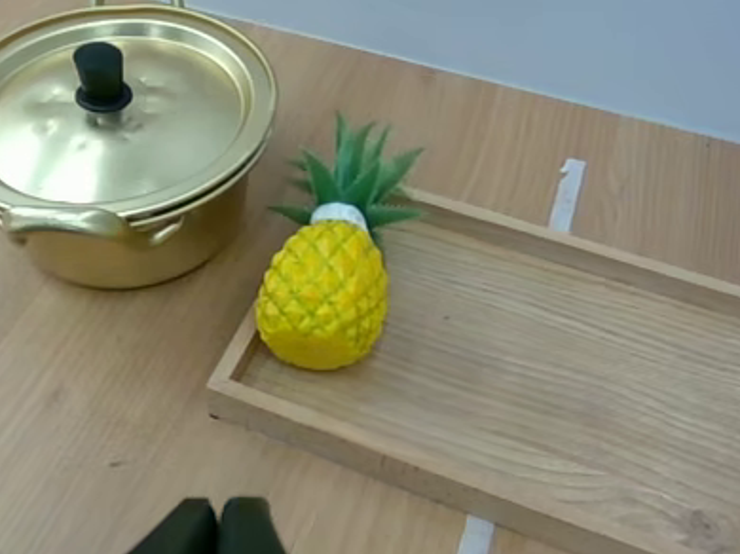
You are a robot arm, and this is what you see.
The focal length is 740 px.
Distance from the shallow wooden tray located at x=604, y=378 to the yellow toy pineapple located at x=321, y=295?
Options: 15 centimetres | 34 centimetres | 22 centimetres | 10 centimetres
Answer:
15 centimetres
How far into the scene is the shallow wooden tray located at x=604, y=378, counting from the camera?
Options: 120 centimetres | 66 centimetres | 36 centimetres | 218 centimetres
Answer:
36 centimetres
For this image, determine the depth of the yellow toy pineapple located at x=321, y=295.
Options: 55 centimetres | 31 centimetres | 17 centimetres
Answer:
31 centimetres
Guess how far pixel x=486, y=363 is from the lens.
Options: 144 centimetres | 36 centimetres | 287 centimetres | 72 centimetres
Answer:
36 centimetres
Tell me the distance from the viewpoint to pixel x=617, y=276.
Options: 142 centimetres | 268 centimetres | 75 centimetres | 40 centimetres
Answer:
40 centimetres
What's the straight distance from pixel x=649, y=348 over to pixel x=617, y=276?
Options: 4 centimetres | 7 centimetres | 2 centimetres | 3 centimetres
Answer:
4 centimetres
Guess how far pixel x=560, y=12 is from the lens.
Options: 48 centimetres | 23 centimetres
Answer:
48 centimetres
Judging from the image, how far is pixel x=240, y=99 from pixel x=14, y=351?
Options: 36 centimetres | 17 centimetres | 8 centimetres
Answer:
17 centimetres
